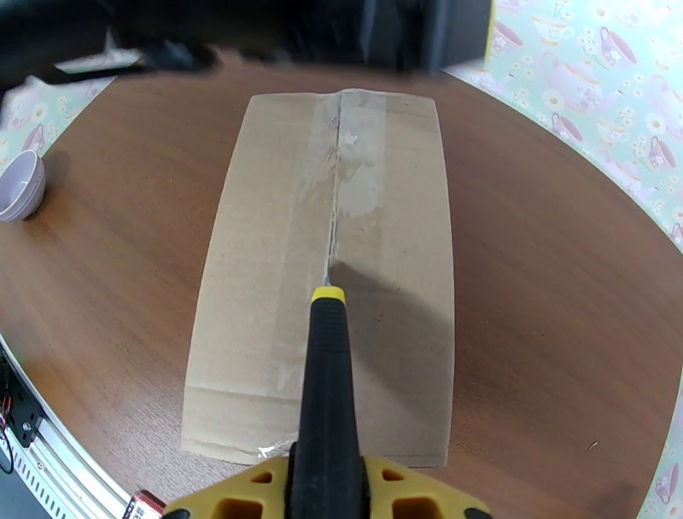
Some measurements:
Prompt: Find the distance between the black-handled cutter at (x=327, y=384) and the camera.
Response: about 8.9cm

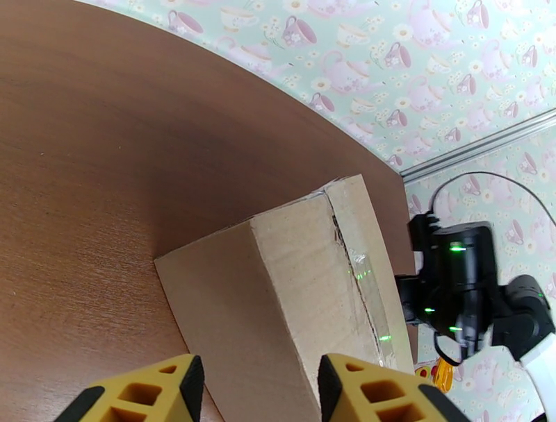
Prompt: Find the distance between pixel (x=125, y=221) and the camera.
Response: about 26.2cm

